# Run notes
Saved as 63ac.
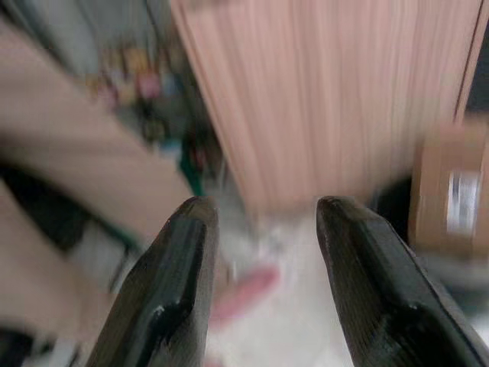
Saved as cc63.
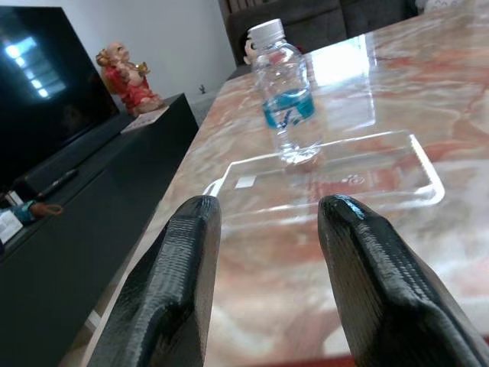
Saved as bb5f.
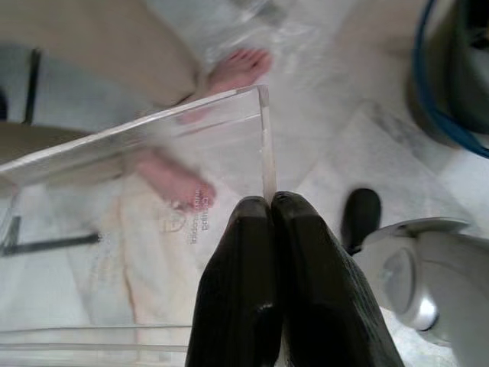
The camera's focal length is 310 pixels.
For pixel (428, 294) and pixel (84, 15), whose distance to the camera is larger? pixel (84, 15)
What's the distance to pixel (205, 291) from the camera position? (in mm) 62 mm
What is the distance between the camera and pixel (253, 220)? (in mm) 72 mm
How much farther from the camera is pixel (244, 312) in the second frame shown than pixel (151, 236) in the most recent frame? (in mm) 40 mm
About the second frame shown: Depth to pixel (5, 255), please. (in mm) 779 mm
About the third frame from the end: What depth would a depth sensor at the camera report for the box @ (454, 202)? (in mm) 603 mm
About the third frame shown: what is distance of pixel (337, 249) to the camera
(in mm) 66 mm
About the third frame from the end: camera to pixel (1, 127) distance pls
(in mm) 377 mm
